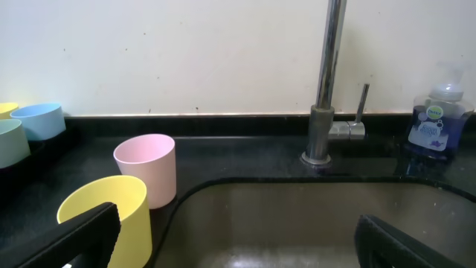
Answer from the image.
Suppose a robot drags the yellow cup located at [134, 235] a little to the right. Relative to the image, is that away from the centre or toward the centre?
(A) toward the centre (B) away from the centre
(A)
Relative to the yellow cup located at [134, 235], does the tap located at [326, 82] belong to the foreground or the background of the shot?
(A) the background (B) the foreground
(A)
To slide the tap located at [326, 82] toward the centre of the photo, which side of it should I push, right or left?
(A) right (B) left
(A)
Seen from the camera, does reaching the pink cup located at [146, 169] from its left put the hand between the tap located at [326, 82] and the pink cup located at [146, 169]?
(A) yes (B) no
(B)
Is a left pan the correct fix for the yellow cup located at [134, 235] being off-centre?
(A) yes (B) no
(A)
